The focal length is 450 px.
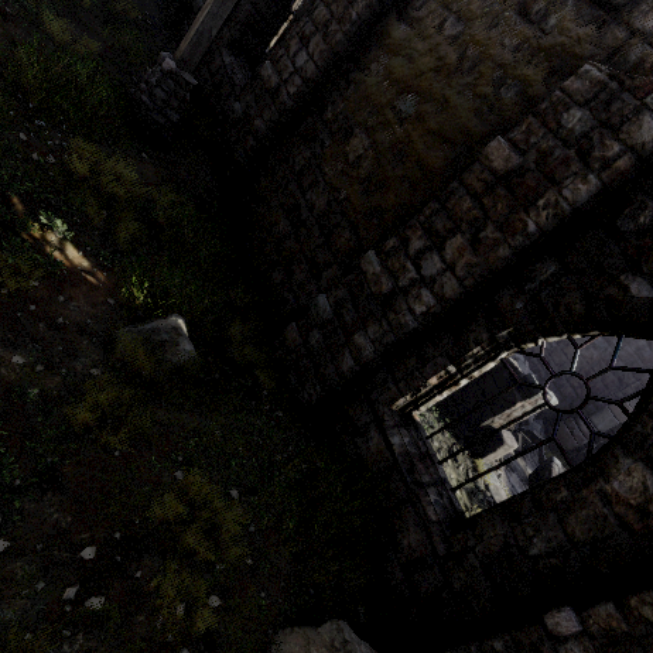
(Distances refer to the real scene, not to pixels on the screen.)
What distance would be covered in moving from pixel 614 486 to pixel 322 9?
347 inches

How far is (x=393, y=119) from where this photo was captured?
7.26 metres

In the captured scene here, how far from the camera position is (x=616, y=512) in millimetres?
4012

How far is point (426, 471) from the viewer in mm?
5476

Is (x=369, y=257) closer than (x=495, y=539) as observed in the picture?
No

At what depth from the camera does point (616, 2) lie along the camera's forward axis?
5.43 metres

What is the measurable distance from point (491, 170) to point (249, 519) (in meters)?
4.75

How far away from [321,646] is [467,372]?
3468 millimetres

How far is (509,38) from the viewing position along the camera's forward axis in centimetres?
632

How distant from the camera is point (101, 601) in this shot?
10.5 feet

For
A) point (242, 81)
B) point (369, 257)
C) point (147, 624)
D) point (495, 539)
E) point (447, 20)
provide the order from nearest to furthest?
point (147, 624) < point (495, 539) < point (369, 257) < point (447, 20) < point (242, 81)

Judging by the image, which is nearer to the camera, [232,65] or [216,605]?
[216,605]

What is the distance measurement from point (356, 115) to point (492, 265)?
402 cm

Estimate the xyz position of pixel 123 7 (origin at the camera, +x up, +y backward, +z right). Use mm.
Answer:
(6756, -10493, -4363)

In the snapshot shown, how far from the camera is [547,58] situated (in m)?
5.85

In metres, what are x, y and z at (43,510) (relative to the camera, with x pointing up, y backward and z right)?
(-1.57, -3.65, -2.39)

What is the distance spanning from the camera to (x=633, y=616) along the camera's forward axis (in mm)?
3460

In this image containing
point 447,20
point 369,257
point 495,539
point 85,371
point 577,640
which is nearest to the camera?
point 577,640

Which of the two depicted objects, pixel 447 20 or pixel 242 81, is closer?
pixel 447 20

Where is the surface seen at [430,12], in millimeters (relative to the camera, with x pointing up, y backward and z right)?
(4654, -7366, 1556)

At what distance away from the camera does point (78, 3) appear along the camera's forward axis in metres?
9.37

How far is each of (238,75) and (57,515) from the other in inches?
399

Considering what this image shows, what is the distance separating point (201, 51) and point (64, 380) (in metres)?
6.20
